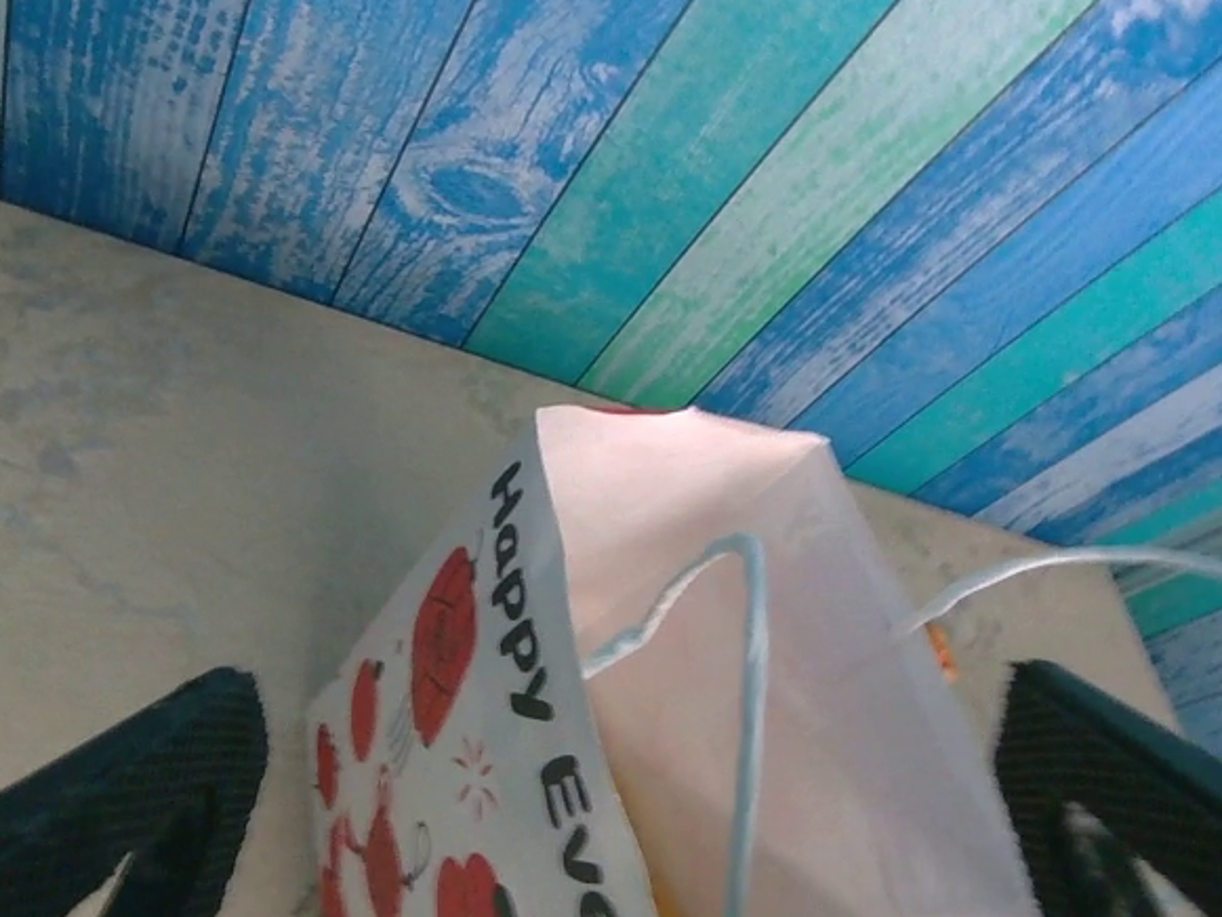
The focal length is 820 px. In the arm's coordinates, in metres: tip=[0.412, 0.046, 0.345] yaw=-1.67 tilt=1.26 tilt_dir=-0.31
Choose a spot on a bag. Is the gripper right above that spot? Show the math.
Bag: at (467, 754)
Where the gripper would land: below the picture
Gap right in the picture ≈ 0.031 m
Gap up in the picture ≈ 0.039 m
Picture right, in the arm's axes = (cos(yaw), sin(yaw)) = (cos(-1.67), sin(-1.67)) = (-0.099, -0.995)
Picture up, in the arm's axes = (-sin(yaw), cos(yaw)) = (0.995, -0.099)
Move = gap right * picture right + gap up * picture up = 0.031 * (-0.099, -0.995) + 0.039 * (0.995, -0.099) = (0.036, -0.035) m
New position = tip + move = (0.412, 0.046) + (0.036, -0.035) = (0.448, 0.011) m
Length of the move = sqrt(0.036^2 + (-0.035)^2) = 0.050 m
Lined up (within 0.02 m)? 0.050 >= 0.02, so no
